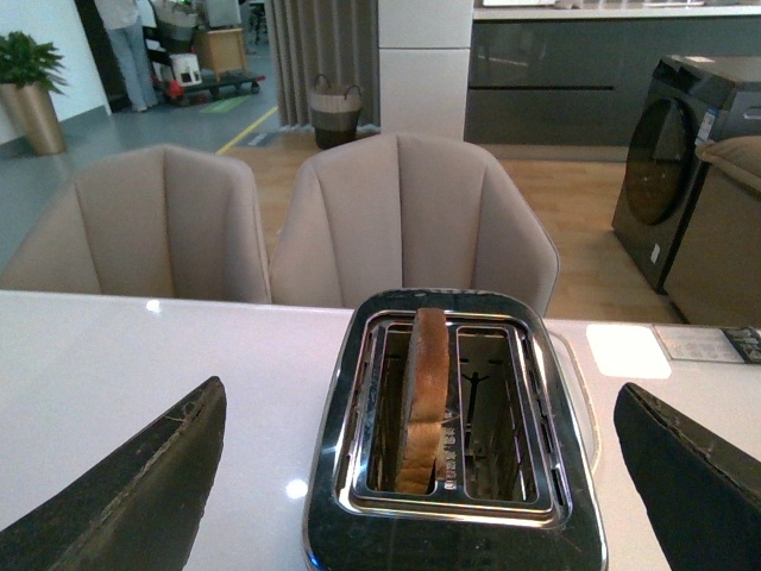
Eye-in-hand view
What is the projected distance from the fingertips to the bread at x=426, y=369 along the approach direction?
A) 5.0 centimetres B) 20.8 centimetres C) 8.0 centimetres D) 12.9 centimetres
D) 12.9 centimetres
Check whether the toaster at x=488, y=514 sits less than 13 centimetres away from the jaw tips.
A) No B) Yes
A) No
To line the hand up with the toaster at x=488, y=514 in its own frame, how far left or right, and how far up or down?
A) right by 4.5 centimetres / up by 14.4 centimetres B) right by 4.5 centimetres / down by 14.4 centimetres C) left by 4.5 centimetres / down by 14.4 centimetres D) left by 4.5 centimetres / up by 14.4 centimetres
B) right by 4.5 centimetres / down by 14.4 centimetres
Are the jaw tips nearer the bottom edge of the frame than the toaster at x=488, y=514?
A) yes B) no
B) no
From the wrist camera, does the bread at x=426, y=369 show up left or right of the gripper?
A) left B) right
B) right
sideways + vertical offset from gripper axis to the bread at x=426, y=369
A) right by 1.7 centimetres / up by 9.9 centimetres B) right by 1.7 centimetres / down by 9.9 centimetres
B) right by 1.7 centimetres / down by 9.9 centimetres
